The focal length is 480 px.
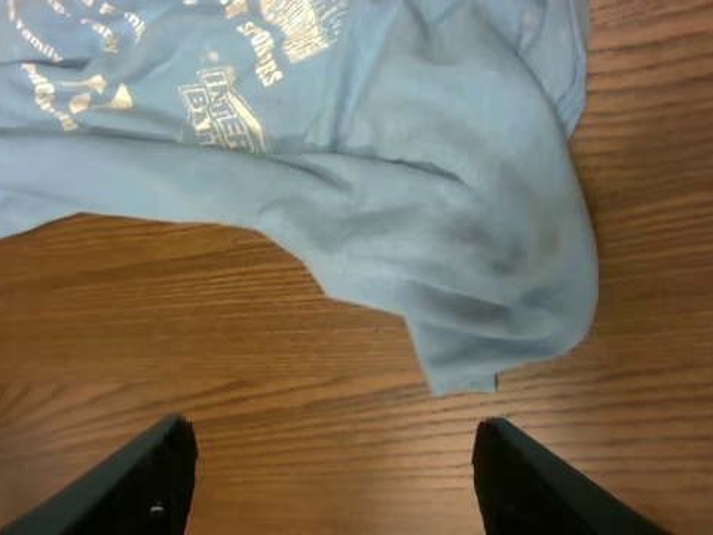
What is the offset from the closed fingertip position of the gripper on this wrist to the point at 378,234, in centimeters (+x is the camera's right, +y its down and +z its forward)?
(1.5, -5.1, 14.5)

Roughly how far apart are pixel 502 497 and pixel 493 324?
167 mm

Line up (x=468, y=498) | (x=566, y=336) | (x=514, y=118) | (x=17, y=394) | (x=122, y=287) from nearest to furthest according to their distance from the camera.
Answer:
(x=514, y=118), (x=566, y=336), (x=468, y=498), (x=122, y=287), (x=17, y=394)

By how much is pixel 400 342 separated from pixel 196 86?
19.4 centimetres

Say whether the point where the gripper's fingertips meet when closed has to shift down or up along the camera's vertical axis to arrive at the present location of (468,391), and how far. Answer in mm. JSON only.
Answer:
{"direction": "down", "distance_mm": 37}

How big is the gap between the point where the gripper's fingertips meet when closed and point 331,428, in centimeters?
23.5

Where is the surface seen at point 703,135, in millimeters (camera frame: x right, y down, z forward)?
(151, -57, 216)

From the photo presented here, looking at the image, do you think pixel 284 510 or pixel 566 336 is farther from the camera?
pixel 284 510

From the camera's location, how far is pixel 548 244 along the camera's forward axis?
224 mm

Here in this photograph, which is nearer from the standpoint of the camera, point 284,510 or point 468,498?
point 468,498

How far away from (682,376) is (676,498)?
70 mm

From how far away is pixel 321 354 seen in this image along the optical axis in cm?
30.6

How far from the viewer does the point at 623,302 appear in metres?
0.244

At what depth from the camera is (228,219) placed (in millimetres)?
275

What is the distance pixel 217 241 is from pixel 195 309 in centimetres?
5.5

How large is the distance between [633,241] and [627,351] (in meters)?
0.057

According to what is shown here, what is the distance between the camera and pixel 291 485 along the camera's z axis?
34.1 centimetres

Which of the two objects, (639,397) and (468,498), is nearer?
(639,397)

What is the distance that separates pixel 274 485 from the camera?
346mm

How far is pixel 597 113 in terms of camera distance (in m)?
0.227

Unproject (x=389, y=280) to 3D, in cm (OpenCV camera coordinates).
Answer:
(1.6, 0.6, 24.4)

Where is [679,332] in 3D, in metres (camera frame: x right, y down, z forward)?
(0.156, 0.031, 0.240)

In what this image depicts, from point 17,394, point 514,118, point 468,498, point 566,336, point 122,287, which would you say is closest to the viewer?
point 514,118

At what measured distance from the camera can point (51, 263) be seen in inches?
14.21

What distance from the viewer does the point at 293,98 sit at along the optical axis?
0.266m

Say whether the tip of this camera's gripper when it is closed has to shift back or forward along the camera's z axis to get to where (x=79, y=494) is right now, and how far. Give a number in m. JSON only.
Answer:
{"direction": "back", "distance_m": 0.034}

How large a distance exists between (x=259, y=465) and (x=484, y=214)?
244 mm
